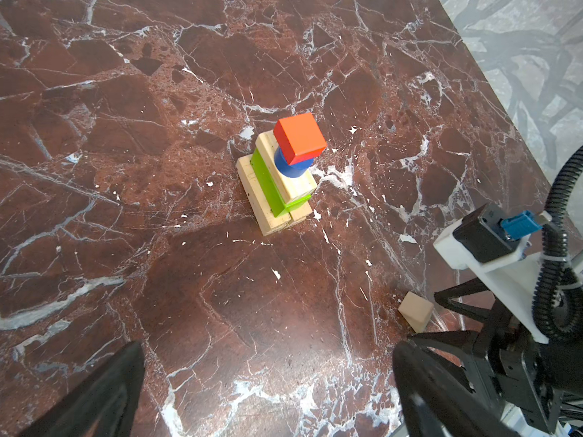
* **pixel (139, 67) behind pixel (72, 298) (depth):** 0.076 metres
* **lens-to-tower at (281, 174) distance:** 0.206 metres
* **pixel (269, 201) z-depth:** 0.239 metres
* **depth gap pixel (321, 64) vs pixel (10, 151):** 0.183 metres
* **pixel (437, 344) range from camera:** 0.238 metres
